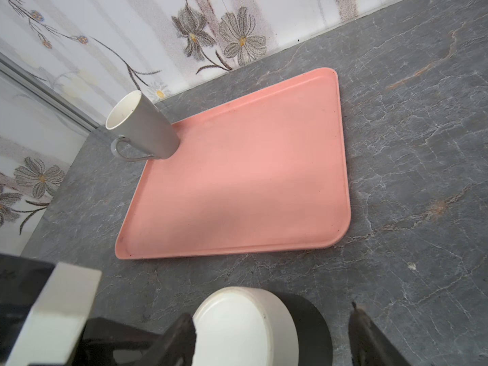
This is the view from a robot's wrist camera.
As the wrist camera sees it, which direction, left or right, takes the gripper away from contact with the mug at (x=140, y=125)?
Right

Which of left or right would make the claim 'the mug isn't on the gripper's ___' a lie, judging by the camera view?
Left

